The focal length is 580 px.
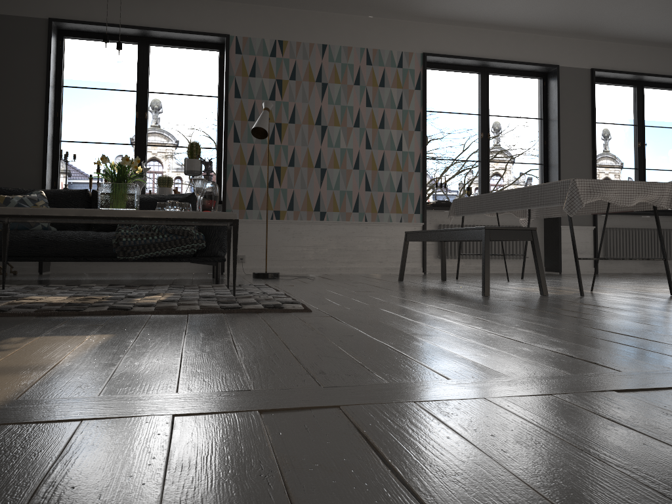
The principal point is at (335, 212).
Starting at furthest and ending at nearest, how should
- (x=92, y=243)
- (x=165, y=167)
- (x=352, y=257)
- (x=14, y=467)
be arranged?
1. (x=165, y=167)
2. (x=352, y=257)
3. (x=92, y=243)
4. (x=14, y=467)

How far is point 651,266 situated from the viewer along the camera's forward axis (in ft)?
25.7

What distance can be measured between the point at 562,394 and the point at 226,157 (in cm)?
541

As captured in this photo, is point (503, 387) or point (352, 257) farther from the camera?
point (352, 257)

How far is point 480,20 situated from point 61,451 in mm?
6882

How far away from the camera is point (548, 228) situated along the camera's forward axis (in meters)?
7.39

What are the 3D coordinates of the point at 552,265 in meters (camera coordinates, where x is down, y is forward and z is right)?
(0.67, 7.31, 2.72)

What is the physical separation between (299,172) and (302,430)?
557 centimetres

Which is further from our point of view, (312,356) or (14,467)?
(312,356)

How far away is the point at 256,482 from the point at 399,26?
667 centimetres

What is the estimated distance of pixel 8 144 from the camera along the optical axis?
5.83 metres

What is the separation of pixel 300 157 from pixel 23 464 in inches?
227

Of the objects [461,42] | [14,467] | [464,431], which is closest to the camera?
[14,467]

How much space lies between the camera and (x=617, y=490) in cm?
77

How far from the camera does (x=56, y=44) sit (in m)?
6.13

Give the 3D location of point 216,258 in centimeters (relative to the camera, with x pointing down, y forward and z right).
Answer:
(36, 461, -94)

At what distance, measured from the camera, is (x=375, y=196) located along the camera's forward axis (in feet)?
22.0

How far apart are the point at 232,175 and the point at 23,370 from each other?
4963 mm

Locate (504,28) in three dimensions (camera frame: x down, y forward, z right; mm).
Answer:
(-2252, 7114, 2063)

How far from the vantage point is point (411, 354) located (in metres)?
1.69

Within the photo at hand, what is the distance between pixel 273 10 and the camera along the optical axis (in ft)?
21.4

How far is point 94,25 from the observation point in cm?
605

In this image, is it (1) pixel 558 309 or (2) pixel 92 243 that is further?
(2) pixel 92 243
